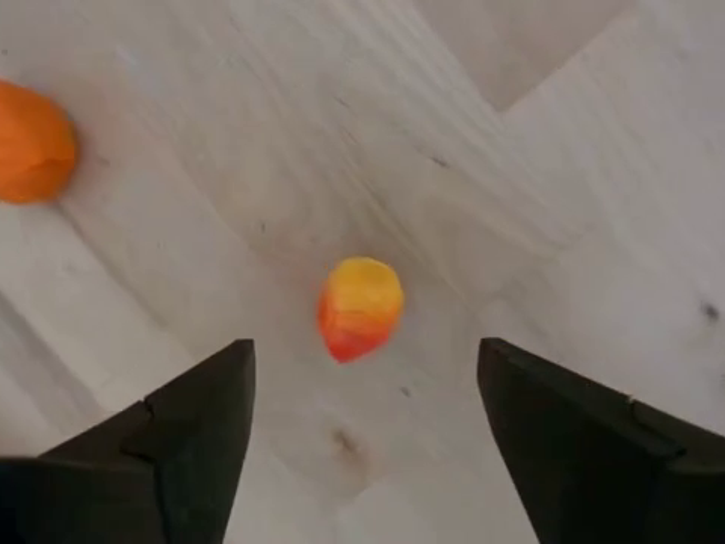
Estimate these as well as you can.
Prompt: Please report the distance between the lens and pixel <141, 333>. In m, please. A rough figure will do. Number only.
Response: 0.18

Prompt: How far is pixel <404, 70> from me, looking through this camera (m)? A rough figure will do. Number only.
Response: 0.16

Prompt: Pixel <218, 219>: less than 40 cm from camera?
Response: Yes.

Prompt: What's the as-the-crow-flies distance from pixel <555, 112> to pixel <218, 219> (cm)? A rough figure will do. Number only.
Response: 12

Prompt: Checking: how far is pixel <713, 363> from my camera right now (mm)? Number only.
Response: 167

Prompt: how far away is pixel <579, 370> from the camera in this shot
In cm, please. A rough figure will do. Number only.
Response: 17

